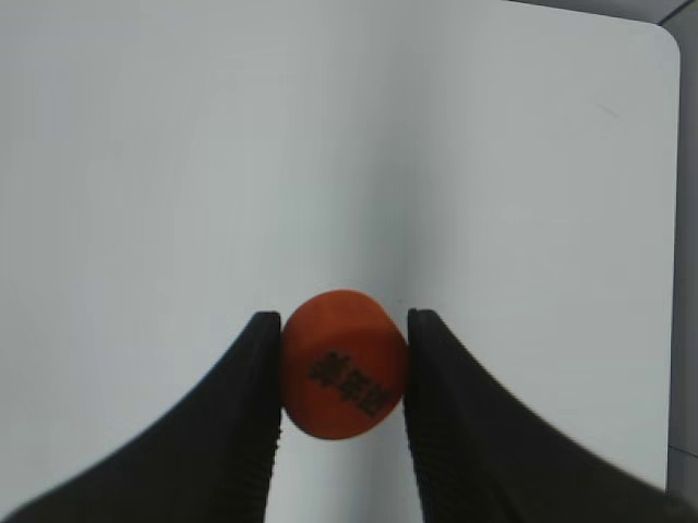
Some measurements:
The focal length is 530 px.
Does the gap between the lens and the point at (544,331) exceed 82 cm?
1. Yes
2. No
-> 2.
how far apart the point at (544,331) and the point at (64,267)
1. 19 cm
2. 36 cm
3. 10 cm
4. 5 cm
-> 2.
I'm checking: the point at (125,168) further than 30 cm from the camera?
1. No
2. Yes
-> 2.
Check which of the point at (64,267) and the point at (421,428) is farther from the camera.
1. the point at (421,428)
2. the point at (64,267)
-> 2.
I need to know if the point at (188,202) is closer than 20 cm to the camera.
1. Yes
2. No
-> 2.
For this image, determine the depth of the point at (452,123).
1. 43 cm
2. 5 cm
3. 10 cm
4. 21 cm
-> 1.
